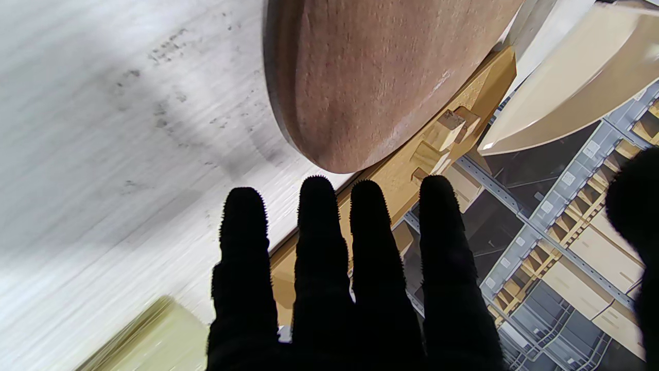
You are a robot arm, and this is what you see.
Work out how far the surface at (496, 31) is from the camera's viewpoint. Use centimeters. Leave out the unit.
21
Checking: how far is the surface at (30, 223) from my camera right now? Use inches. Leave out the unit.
3
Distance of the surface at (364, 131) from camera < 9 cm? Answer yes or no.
no
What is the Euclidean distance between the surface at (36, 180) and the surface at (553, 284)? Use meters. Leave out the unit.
0.67
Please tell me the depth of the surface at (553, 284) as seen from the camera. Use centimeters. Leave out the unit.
50
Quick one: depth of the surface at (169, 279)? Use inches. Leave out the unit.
6
